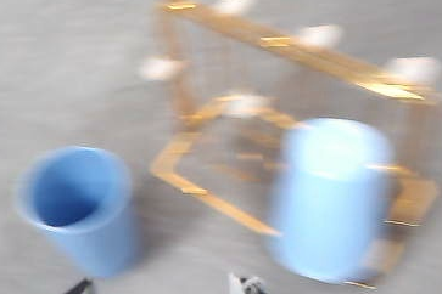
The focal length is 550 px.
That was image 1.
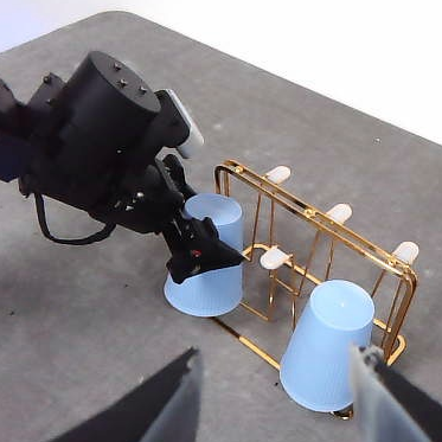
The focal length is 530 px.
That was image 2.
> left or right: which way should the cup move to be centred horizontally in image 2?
Left.
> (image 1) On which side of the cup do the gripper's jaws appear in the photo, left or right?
Right.
